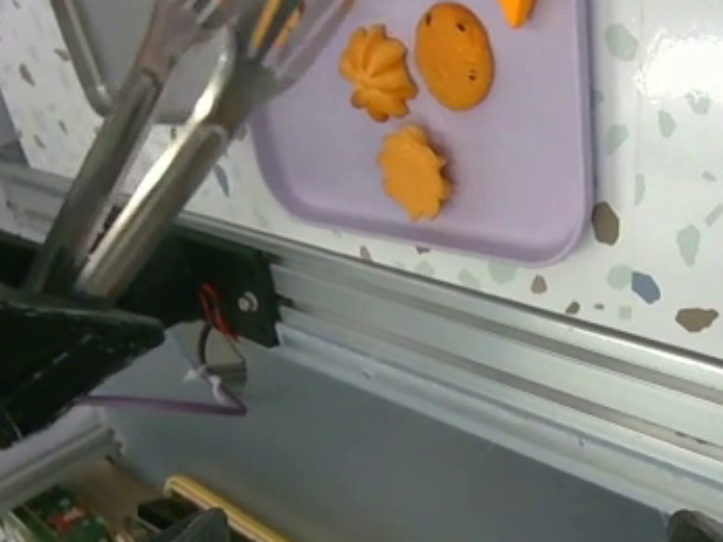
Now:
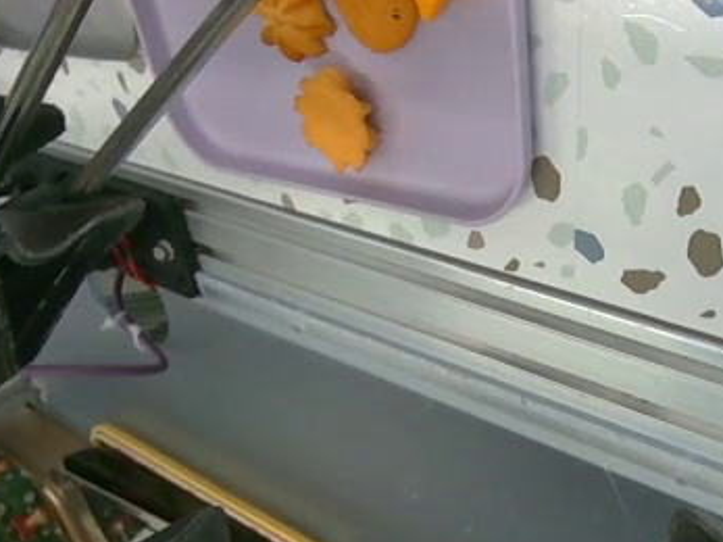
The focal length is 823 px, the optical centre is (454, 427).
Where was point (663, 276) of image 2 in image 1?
[716, 314]
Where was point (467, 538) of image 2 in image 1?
out of view
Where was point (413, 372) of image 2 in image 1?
[475, 416]
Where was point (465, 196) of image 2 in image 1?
[529, 240]
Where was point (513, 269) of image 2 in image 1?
[574, 312]
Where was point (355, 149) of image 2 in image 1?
[430, 199]
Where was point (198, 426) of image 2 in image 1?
[267, 476]
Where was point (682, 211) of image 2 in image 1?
out of view
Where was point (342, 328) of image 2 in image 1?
[410, 373]
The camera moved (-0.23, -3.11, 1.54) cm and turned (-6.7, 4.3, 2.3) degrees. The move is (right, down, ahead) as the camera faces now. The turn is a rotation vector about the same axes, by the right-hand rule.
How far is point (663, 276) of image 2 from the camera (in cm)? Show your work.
Same point in image 1: (716, 314)
Lens distortion: small
Without the rotation = (716, 314) rotated by (6.7, -4.3, -2.3) degrees = (648, 208)
Disparity in y = 208 - 276 = -68 px
Pixels from centre = 208 - 427 = -219 px
Depth = (focal length * move down - pixels from centre * move ahead) / disparity = (823 * (-3.11) - (-219) * 1.54) / (-68) = (-2559.53 - (-337.26)) / (-68) = -2222.27 / (-68) = 32.7 cm
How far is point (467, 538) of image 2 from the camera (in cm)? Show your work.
Same point in image 1: out of view, so can't triangulate
Depth ≈ 51.4 cm
